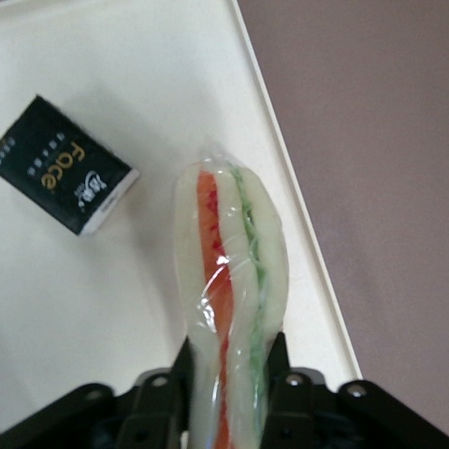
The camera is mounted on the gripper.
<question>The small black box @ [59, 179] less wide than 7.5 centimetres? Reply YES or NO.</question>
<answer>YES.</answer>
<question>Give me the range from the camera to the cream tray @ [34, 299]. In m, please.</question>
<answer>About 0.244 metres from the camera.</answer>
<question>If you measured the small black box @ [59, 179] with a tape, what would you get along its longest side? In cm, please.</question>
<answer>It's 7.3 centimetres long.</answer>
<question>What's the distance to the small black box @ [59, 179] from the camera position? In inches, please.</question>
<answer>I'd say 8.5 inches.</answer>
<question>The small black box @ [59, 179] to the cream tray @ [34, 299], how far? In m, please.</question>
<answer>0.091 metres or so.</answer>
